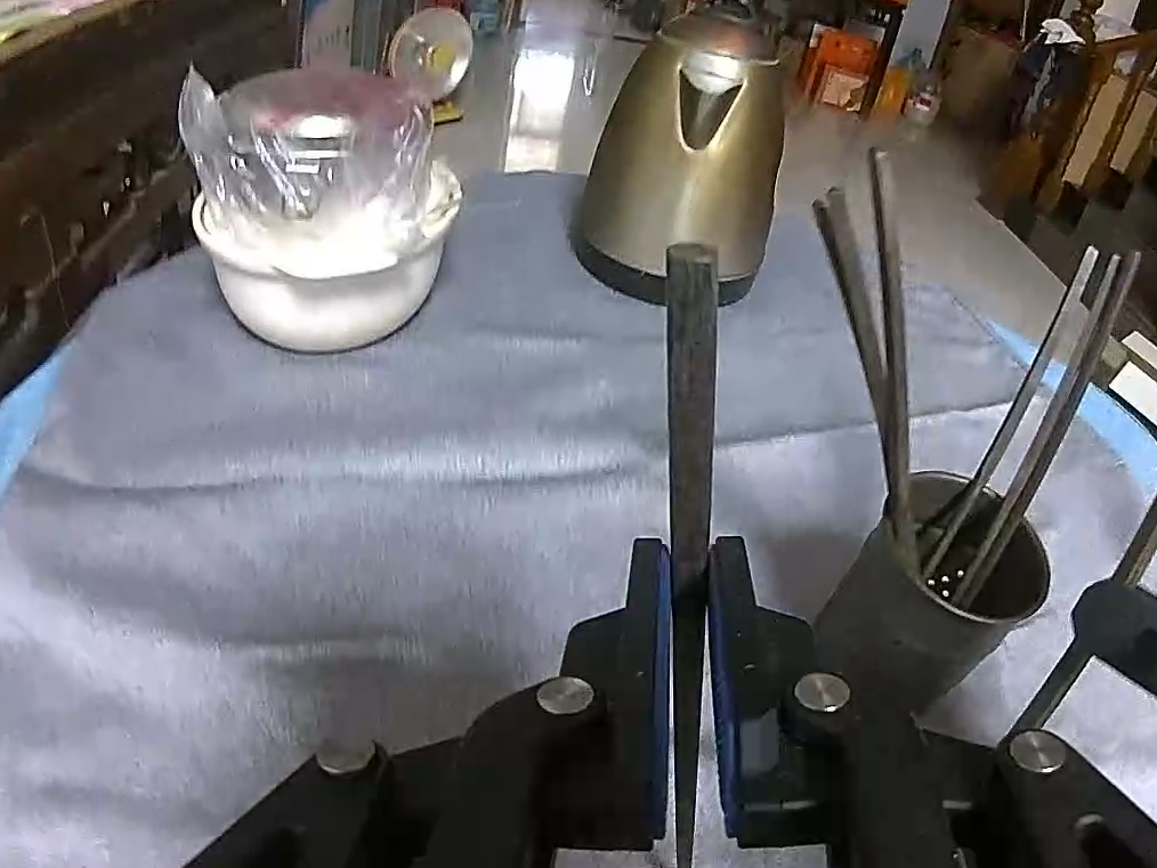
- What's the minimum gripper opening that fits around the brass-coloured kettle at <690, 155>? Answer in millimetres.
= 136
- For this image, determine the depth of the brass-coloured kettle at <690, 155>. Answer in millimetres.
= 473
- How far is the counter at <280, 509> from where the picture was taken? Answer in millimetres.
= 309
